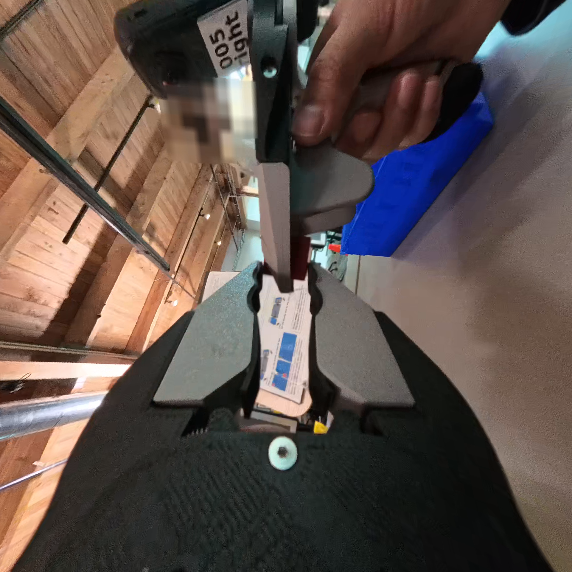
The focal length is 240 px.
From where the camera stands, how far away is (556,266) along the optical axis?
17.6cm

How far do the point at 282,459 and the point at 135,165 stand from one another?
4.331m

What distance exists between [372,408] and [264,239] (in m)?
0.092

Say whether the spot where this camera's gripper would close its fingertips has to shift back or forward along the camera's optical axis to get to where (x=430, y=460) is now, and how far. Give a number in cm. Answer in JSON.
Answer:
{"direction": "back", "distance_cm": 10.1}

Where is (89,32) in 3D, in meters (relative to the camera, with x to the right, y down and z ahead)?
(-1.987, -2.562, 2.424)

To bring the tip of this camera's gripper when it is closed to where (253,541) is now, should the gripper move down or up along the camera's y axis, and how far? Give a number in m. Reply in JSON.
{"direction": "down", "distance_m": 0.056}

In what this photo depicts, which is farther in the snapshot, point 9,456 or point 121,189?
point 121,189

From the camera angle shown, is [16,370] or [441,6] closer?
[441,6]

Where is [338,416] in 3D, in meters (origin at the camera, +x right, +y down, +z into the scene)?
(0.013, 0.032, 0.060)

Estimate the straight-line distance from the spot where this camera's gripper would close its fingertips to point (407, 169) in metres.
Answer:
0.275

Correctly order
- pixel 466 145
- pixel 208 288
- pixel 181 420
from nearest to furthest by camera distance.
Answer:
1. pixel 181 420
2. pixel 466 145
3. pixel 208 288

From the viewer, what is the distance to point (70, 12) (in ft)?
7.285

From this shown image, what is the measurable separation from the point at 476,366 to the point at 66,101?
3661 millimetres

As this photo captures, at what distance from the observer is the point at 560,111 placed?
0.642 feet

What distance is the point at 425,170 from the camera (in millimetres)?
322

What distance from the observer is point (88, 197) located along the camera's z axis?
2283 millimetres

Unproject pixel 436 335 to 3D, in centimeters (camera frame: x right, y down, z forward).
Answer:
(18.6, 6.2, 29.6)

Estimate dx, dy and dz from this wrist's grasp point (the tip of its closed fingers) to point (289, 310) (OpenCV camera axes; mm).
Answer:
(8, 73, 429)

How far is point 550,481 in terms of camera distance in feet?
0.501

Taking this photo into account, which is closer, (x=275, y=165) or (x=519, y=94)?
(x=275, y=165)

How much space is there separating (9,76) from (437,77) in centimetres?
324.9

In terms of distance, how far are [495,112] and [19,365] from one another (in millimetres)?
2746

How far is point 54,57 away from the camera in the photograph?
2.169 metres

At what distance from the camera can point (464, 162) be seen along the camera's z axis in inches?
12.19

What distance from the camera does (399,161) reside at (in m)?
0.312

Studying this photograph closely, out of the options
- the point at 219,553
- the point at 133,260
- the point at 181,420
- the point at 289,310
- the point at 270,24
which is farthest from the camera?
the point at 133,260

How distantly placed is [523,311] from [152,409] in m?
0.261
